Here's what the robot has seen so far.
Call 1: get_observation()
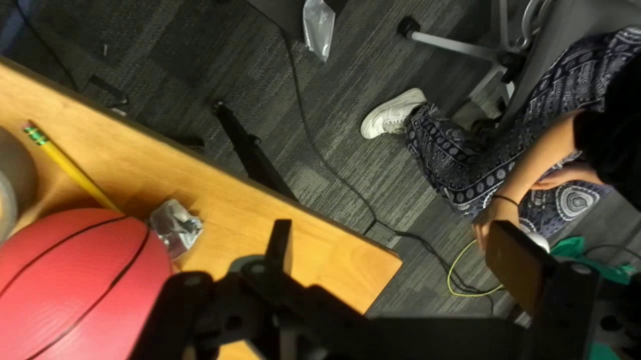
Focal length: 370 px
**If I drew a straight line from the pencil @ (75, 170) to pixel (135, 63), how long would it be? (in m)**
0.941 meters

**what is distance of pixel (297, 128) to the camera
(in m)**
1.361 meters

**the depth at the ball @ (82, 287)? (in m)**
0.229 meters

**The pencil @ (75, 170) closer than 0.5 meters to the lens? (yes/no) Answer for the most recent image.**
yes

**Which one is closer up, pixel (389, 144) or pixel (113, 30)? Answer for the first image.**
pixel (113, 30)

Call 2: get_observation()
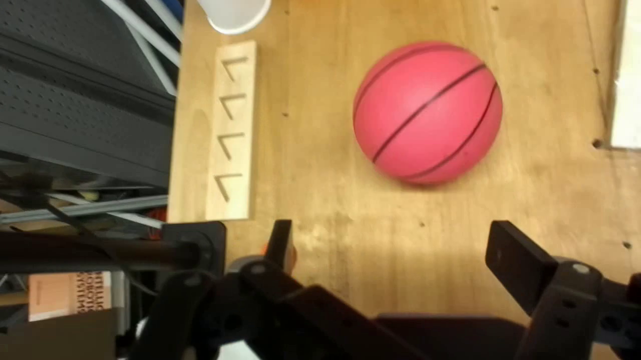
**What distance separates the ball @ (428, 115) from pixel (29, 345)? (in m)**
0.750 meters

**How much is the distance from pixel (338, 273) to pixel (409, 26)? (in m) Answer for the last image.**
0.276 meters

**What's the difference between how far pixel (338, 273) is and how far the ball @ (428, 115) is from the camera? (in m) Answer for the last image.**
0.105 meters

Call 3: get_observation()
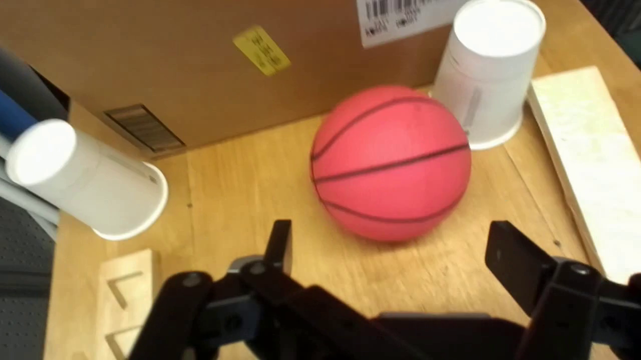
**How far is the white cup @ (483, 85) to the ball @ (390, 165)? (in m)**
0.116 meters

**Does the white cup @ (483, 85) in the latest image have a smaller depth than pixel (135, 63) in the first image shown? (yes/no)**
yes

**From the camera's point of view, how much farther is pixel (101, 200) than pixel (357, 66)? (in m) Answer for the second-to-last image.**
1.102 meters

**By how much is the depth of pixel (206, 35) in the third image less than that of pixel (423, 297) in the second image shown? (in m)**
0.071 meters

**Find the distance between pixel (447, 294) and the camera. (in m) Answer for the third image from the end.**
2.104 meters

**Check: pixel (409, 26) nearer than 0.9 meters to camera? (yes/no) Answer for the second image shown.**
yes

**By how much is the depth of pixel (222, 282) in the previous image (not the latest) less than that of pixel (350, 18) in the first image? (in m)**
1.125 meters

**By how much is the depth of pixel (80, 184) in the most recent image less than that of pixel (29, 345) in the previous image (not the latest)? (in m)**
0.323 meters

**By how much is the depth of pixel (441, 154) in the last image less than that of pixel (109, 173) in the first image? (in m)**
0.060 meters

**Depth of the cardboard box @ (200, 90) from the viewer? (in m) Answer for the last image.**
0.321 meters

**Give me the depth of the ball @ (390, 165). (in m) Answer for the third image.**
0.231 meters

